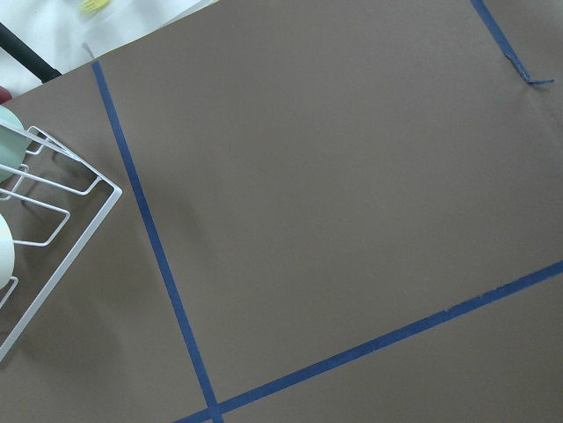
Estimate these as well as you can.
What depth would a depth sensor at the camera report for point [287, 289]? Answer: In camera coordinates, point [287, 289] has a depth of 39.1 centimeters.
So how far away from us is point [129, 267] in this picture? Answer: From the look of it, point [129, 267] is 41.7 centimeters from the camera.
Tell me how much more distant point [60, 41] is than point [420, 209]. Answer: Behind point [420, 209], at a greater camera distance, sits point [60, 41], by 20.7 centimeters.
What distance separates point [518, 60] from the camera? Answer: The z-distance from the camera to point [518, 60] is 40.1 centimeters.
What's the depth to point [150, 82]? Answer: Point [150, 82] has a depth from the camera of 45.1 centimeters.
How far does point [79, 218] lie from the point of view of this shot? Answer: Looking through the camera, point [79, 218] is about 43.2 centimeters away.
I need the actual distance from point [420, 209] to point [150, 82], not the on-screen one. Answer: The distance separating point [420, 209] and point [150, 82] is roughly 31.5 centimeters.
